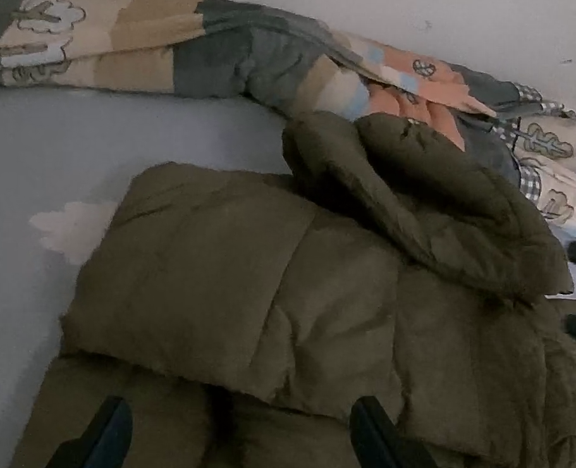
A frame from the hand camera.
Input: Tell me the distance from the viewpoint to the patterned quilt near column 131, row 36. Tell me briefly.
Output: It's about 45.3 centimetres away.
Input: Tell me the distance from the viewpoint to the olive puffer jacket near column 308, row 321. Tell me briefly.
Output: It's about 19.8 centimetres away.
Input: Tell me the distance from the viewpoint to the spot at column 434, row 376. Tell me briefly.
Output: It's about 19.6 centimetres away.
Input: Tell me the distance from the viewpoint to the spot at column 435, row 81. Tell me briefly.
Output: It's about 60.7 centimetres away.
